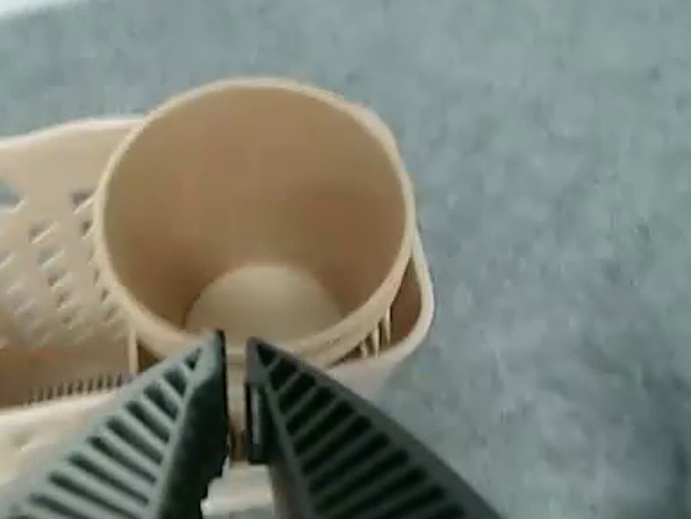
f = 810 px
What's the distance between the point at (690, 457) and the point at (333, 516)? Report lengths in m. 0.314 m.
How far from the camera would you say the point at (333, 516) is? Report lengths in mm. 93 mm.
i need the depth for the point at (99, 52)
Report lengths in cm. 46.0 cm.
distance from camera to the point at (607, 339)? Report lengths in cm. 38.5 cm.
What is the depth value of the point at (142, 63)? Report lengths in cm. 45.7 cm.
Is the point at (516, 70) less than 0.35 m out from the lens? No.
